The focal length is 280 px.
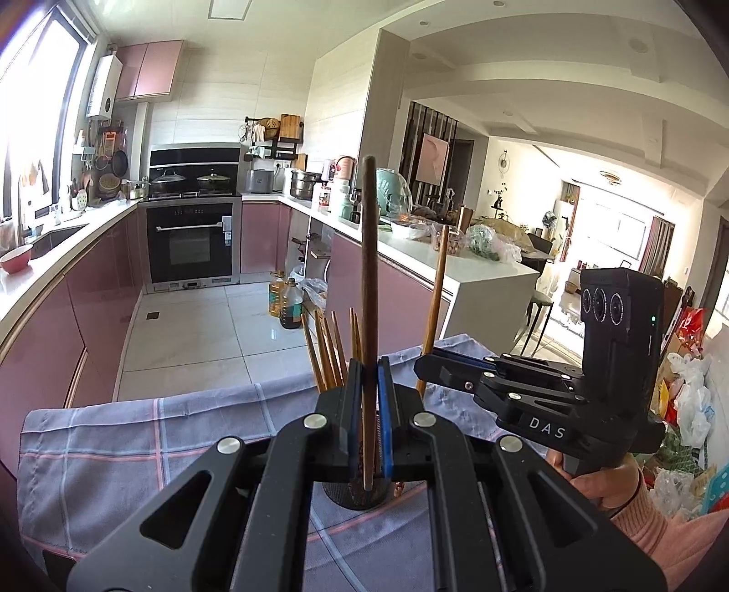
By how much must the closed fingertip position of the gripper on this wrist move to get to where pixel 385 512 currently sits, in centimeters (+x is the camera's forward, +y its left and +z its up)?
(12.1, -2.2, -21.6)

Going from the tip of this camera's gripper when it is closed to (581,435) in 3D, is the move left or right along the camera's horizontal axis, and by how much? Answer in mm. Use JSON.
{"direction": "right", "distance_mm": 99}

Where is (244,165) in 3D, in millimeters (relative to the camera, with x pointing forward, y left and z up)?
(2344, 1195, 1255)

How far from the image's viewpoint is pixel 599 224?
154.68 inches

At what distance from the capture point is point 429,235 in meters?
1.21

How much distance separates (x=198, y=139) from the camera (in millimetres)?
2018

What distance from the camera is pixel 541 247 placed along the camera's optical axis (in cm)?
239.1

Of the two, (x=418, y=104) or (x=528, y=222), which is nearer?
(x=418, y=104)

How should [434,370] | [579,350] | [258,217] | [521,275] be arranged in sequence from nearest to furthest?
[434,370]
[521,275]
[258,217]
[579,350]

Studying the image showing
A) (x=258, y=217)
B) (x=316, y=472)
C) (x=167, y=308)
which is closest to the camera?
(x=316, y=472)

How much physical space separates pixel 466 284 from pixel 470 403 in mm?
440

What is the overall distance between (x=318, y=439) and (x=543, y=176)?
6.54m

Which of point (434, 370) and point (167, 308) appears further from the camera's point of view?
point (167, 308)

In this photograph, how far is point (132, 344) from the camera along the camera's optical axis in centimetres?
132.1

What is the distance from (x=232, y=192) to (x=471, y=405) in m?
2.46

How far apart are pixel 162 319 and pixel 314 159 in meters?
1.88

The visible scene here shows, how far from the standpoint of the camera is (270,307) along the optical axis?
1.98 meters

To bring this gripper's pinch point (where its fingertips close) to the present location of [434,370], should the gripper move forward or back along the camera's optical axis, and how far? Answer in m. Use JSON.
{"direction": "forward", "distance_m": 0.041}

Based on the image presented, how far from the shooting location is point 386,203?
1708 millimetres

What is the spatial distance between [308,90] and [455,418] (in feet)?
10.40

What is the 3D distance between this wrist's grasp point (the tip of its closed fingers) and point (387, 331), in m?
1.00

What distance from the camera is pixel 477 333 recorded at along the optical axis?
0.96 meters

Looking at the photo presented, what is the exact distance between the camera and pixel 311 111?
2.33 m

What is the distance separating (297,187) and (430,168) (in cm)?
236.6

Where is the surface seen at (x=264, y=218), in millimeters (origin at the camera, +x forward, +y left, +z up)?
(2228, 872, 652)

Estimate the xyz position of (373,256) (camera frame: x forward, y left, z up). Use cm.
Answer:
(10.8, -0.3, 1.5)

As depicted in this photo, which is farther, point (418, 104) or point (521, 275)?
point (418, 104)
